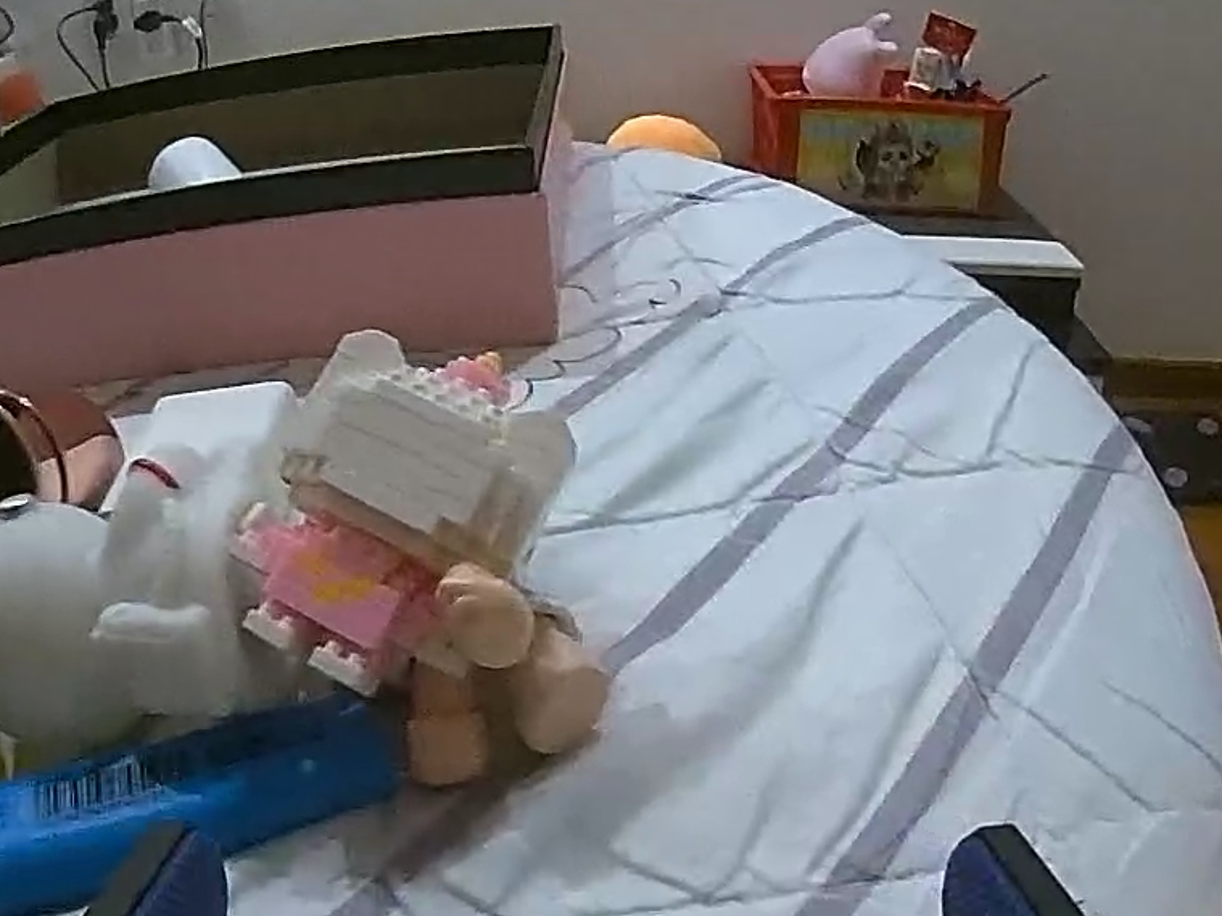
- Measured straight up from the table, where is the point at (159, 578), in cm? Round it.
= 3
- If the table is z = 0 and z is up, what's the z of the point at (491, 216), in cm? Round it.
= 4
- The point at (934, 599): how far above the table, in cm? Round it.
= 0
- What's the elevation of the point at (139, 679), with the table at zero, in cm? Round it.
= 2
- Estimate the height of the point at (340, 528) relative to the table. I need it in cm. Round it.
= 4
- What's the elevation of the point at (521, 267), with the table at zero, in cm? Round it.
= 2
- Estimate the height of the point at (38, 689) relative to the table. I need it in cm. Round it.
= 2
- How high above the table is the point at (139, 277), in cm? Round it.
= 3
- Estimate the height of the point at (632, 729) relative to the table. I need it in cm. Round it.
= 0
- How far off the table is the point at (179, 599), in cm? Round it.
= 3
